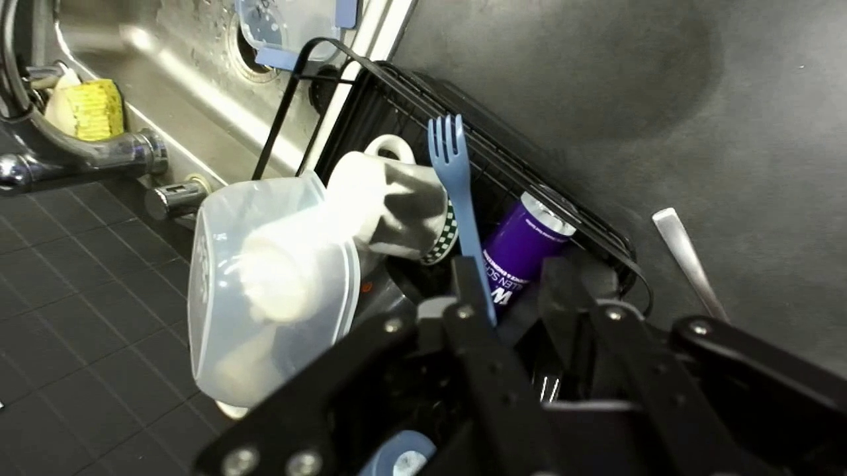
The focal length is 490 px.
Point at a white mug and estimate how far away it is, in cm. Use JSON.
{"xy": [386, 196], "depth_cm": 35.6}
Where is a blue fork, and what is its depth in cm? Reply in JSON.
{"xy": [448, 157], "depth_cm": 32.9}
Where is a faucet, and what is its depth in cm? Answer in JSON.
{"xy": [60, 160], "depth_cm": 54.6}
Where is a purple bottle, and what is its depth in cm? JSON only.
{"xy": [531, 235], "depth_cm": 35.4}
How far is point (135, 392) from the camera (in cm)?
51.4
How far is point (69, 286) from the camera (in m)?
0.577
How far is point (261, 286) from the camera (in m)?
0.347
